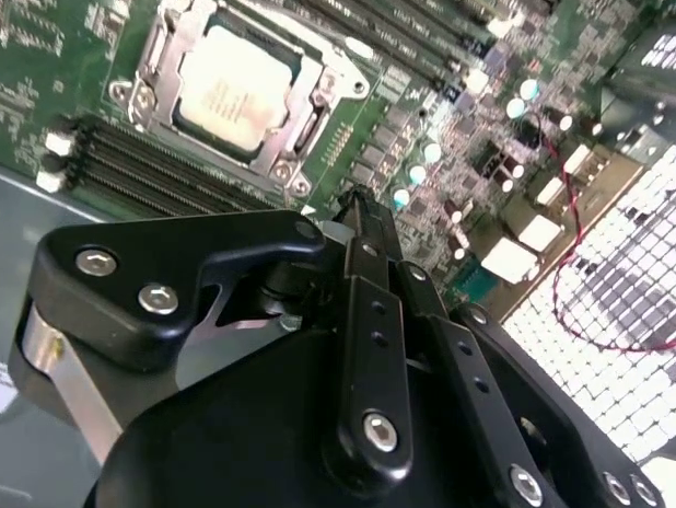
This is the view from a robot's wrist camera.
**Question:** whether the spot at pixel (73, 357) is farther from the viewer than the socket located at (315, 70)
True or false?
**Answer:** false

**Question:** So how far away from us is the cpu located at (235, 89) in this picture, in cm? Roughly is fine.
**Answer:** around 19 cm

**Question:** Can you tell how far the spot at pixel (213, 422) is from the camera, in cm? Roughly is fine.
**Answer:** around 6 cm

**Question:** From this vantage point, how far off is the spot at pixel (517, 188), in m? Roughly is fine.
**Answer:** around 0.22 m

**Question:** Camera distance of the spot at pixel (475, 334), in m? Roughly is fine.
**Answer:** around 0.11 m

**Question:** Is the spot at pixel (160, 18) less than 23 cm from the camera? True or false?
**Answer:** true

